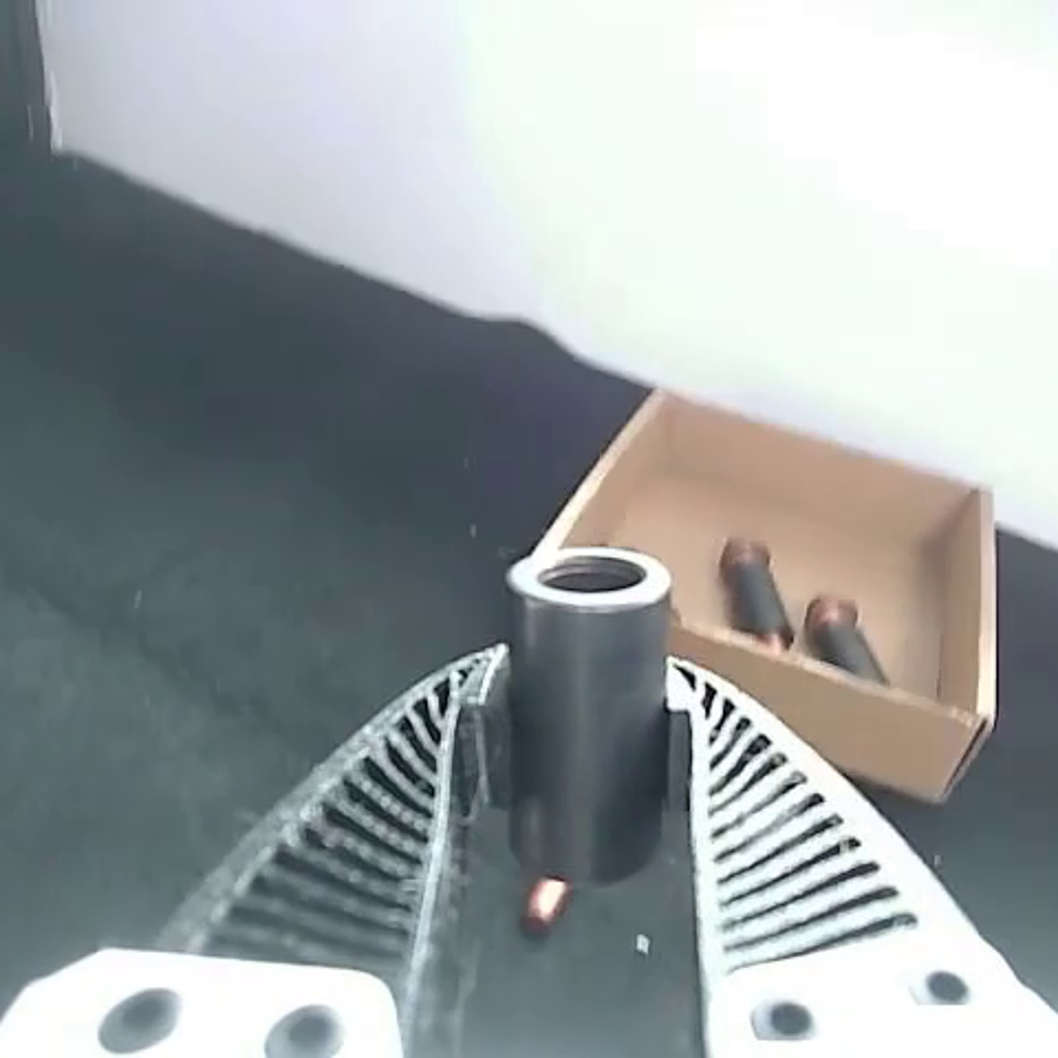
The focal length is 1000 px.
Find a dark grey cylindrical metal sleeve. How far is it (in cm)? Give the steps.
Pixel: (589, 739)
Opposite edges: (589, 547), (589, 882)
Size in pixels = 882 − 547 = 335 px
Real size ≈ 4.3 cm
Distance from the camera = focal length × real size / size in pixels = 1000 × 4.3 / 335 = 12.8 cm
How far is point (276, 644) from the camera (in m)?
0.366
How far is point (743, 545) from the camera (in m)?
0.431
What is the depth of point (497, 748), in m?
0.124
